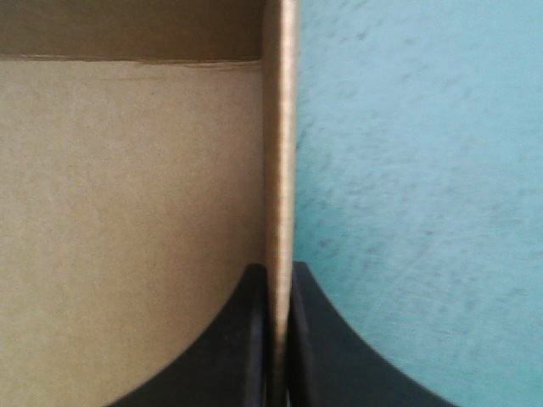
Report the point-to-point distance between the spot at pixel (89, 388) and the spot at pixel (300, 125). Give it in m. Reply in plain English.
The distance is about 0.17 metres.

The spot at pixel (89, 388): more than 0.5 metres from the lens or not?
No.

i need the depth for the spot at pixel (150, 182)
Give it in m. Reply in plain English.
It's 0.19 metres away.

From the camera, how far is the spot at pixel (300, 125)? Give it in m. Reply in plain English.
0.22 metres or so.

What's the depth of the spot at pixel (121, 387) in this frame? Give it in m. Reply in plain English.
It's 0.20 metres away.

